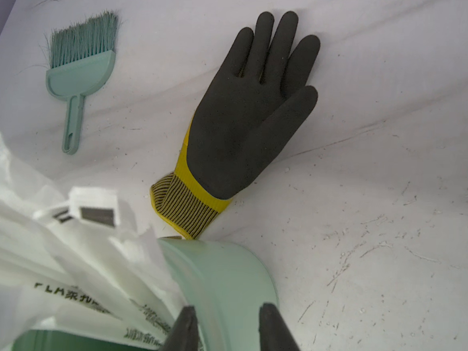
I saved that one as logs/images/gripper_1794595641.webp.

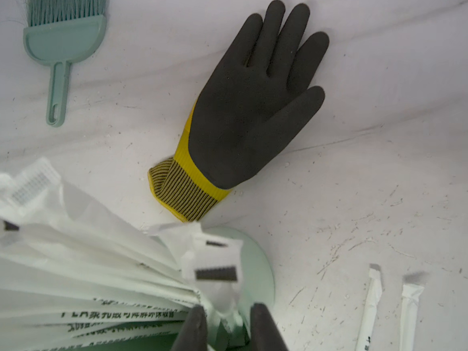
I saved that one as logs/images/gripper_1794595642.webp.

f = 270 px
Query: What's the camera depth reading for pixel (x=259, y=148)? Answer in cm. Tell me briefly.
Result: Somewhere near 25.6 centimeters.
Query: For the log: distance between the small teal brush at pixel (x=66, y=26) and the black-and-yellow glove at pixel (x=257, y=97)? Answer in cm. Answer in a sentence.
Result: That's roughly 27.4 centimeters.
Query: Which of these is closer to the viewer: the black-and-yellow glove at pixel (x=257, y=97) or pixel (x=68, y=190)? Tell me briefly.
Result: Going with pixel (x=68, y=190).
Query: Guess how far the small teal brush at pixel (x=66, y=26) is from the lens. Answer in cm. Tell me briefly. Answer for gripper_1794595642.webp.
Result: Around 33.9 centimeters.
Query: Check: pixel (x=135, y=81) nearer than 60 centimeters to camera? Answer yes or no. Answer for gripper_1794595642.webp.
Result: Yes.
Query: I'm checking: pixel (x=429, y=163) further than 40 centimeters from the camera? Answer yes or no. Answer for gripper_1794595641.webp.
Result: No.
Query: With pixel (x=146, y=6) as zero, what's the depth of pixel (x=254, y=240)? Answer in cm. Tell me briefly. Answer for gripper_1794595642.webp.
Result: Roughly -5.8 centimeters.
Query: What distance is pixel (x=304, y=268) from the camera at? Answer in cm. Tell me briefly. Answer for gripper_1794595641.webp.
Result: Somewhere near 24.2 centimeters.
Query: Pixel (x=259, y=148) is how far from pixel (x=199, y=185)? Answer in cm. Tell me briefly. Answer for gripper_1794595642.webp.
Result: Best guess: 7.1 centimeters.
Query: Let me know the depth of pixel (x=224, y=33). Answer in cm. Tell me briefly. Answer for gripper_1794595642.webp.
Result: Roughly 30.7 centimeters.
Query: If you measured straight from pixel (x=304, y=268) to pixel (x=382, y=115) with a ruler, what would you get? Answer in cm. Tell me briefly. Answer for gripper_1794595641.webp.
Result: Approximately 14.8 centimeters.
